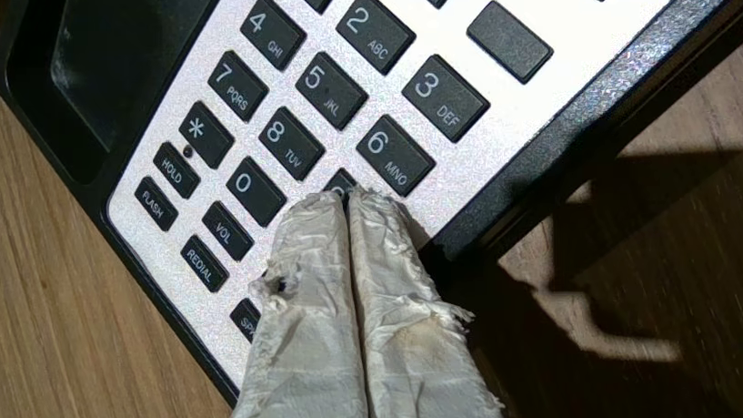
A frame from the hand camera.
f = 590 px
How big is the keys located at (x=336, y=90) along its longest side in meters? -> Estimated 0.015 m.
